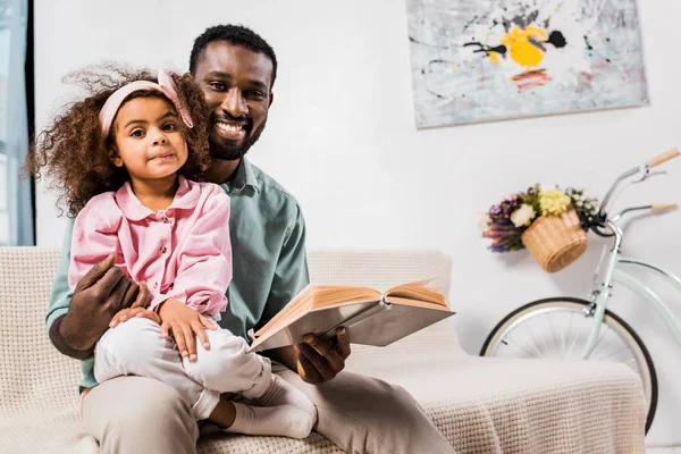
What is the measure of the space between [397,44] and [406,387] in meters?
1.86

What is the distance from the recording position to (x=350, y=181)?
316cm

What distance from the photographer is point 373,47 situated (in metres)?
3.18

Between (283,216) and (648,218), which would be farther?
(648,218)

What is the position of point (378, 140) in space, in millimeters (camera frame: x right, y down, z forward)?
(155, -353, 3150)

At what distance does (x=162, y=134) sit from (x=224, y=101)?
25 cm

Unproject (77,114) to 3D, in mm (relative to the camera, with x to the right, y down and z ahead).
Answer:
(-410, -176, 1209)

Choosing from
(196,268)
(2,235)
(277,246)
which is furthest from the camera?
(2,235)

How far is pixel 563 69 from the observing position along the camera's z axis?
302 cm

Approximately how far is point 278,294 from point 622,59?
6.96ft

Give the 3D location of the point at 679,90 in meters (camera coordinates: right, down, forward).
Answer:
(1.28, -0.52, 2.92)

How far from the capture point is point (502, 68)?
3.05 meters

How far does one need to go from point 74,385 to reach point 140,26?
2016 mm

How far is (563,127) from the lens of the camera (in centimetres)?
301

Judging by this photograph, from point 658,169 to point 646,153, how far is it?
3.5 inches

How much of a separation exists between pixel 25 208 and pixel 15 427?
5.87 ft

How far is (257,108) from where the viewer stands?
1.44 meters

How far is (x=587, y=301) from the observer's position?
9.02 ft

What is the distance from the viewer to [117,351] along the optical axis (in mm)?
998

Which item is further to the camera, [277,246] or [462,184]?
[462,184]

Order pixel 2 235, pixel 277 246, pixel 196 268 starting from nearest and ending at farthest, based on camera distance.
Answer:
pixel 196 268
pixel 277 246
pixel 2 235

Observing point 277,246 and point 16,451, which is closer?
point 16,451

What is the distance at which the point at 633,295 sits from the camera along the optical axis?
2.90 m
